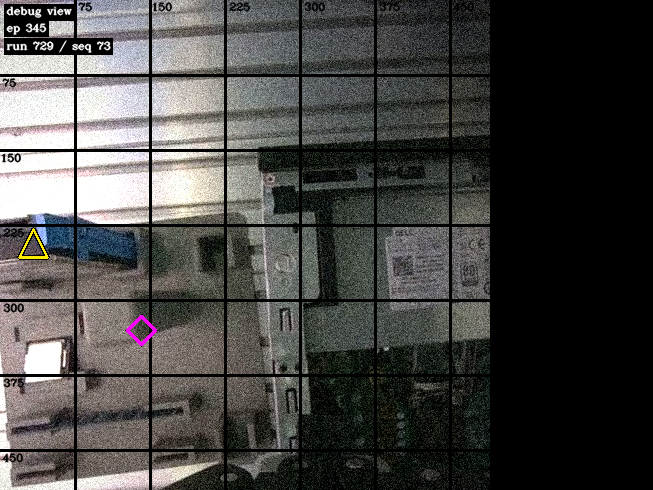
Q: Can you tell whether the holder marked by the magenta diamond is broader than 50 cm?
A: No
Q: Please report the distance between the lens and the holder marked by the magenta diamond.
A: 23.8 cm
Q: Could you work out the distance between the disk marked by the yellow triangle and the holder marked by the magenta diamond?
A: 7.0 cm
